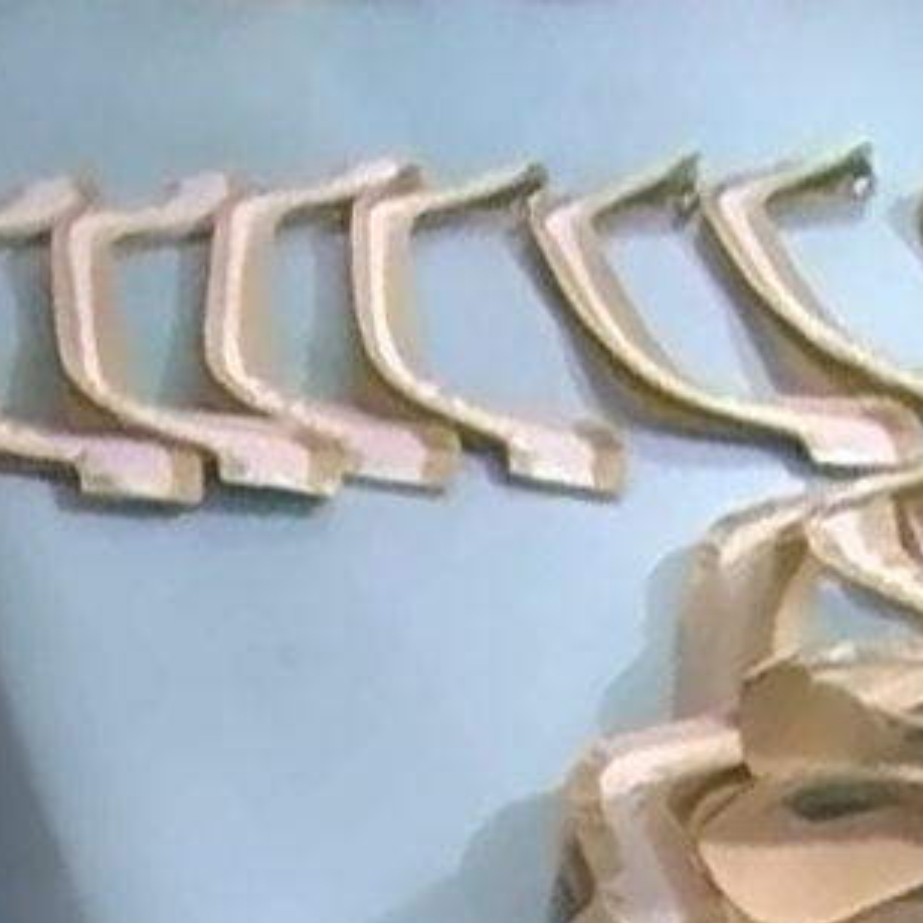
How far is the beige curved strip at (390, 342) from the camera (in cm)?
76.1
